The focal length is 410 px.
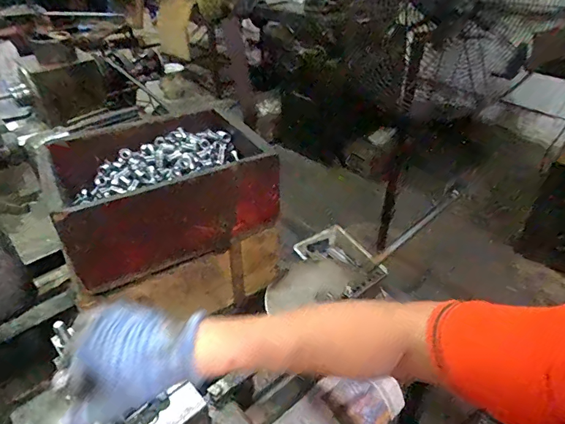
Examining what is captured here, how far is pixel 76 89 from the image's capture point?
122.0cm

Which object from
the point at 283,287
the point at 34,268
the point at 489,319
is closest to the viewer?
the point at 489,319

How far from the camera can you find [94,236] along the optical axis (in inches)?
23.36

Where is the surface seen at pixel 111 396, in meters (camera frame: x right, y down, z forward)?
(-0.137, 0.148, 0.333)

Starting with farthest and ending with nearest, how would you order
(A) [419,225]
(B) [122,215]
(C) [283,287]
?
(A) [419,225], (C) [283,287], (B) [122,215]

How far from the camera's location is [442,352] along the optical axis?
1.184 feet

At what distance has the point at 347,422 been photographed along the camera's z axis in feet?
2.07

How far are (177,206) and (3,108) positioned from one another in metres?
2.11

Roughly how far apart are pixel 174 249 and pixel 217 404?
0.26m

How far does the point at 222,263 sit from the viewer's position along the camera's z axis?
754 mm

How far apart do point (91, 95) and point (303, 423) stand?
1.10 m

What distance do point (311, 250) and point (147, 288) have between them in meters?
0.38

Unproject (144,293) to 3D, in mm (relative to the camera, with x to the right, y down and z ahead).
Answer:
(-228, 136, 685)

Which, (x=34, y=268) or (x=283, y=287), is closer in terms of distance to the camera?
(x=283, y=287)

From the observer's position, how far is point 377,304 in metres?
0.41

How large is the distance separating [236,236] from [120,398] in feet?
1.39

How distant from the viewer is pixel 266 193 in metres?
0.71

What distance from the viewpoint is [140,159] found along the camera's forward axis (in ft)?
2.47

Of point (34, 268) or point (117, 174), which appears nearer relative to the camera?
point (117, 174)

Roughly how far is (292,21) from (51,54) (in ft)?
5.87

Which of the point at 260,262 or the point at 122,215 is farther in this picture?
the point at 260,262

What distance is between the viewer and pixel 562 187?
611 mm

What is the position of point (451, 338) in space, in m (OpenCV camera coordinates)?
(0.147, 0.110, 0.359)
